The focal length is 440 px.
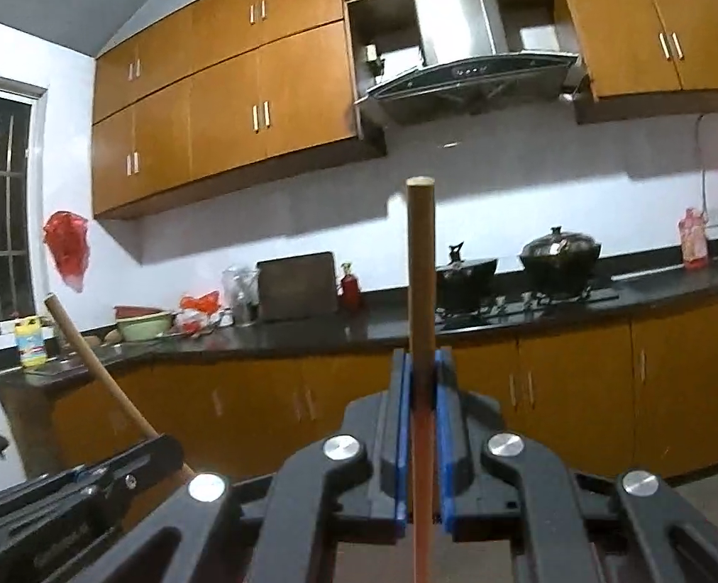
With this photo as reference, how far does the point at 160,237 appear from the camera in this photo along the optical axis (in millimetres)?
2407

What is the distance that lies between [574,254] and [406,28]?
131.4 centimetres

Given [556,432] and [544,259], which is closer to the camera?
[556,432]

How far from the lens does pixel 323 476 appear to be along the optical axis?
7.4cm

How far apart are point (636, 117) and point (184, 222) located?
7.845 ft

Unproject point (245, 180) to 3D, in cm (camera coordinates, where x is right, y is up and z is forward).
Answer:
(-55.2, 51.8, 199.9)

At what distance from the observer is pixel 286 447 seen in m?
1.59

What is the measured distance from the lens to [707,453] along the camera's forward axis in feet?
3.66

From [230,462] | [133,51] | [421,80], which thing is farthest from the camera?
[133,51]

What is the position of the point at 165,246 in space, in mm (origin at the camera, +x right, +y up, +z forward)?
(-1152, 243, 2398)

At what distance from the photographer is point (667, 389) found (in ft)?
3.76

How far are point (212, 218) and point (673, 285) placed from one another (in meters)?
2.19

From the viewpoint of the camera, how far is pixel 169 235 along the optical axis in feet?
7.81

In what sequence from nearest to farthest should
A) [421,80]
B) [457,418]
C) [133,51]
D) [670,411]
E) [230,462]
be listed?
[457,418]
[670,411]
[421,80]
[230,462]
[133,51]

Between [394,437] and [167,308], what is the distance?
261.2 cm

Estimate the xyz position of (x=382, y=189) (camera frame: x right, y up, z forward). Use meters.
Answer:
(0.104, 0.466, 1.951)

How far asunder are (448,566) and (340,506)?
1.45 meters

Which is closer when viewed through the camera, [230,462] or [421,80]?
[421,80]

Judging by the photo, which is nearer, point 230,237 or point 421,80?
point 421,80

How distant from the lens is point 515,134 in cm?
173.4

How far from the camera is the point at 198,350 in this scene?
1678 mm

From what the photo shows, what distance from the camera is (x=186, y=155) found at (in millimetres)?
1844

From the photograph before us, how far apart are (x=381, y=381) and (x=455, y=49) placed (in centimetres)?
127.9
